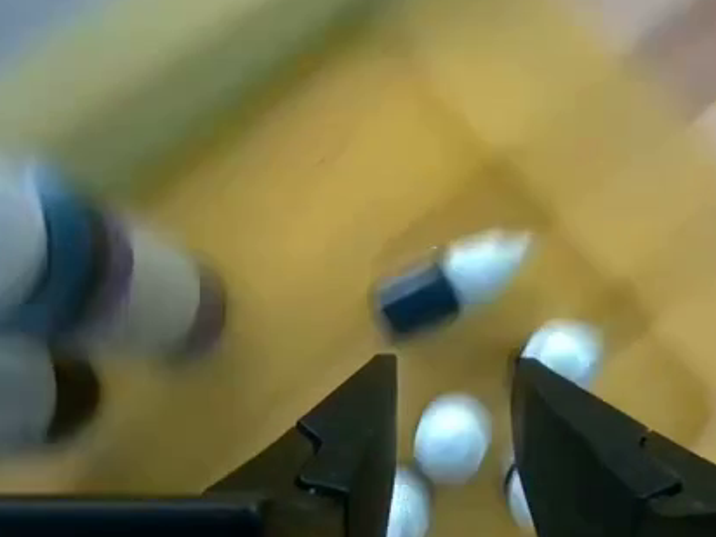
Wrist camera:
Ranking point (x=629, y=428) and the food coloring @ (x=450, y=437) by depth, the farther comes out as the food coloring @ (x=450, y=437).
Looking through the camera, point (x=471, y=461) is about 16 cm away.
In the real scene, the food coloring @ (x=450, y=437) and point (x=551, y=172) are separated by 9 cm, point to point.
Of the two, point (x=551, y=172) and point (x=308, y=482), the farther is point (x=551, y=172).
Point (x=306, y=395) lies at roughly 17 cm from the camera.
